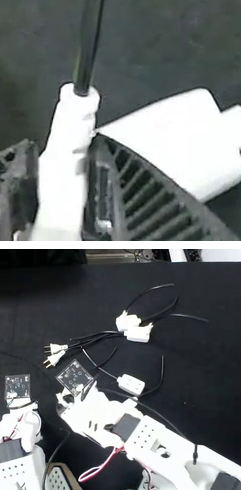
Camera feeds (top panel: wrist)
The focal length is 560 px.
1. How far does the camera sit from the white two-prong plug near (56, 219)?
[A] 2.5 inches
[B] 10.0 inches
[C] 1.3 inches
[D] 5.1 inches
[D]
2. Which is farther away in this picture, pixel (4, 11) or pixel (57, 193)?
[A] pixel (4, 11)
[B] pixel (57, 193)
[A]
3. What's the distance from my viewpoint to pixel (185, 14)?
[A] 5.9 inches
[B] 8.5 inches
[B]
